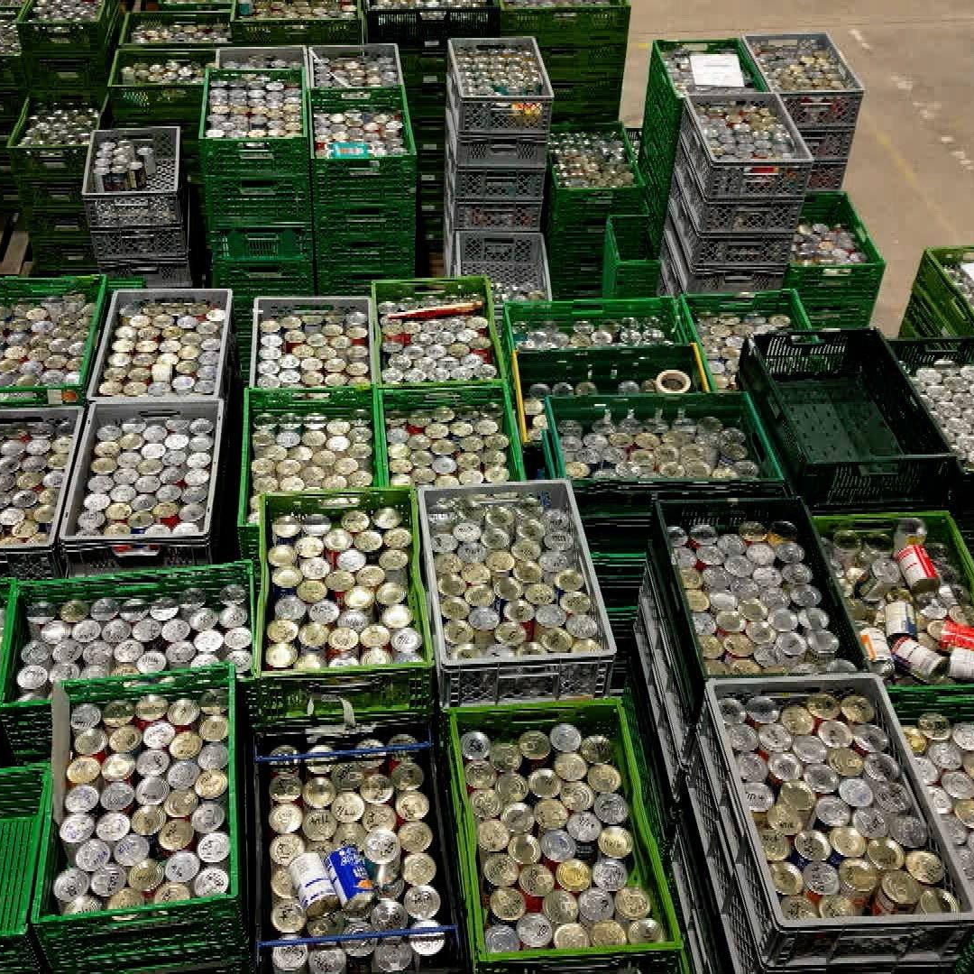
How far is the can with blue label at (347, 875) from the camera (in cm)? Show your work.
Opposite edges: (341, 846), (363, 911)
Actual size ≈ 21.2 cm
Apparent size = √((363 - 341)² + (911 - 846)²) = 69 px
Focal length ≈ 1070 px
Depth = focal length × actual size / apparent size = 1070 × 21.2 / 69 = 328.8 cm
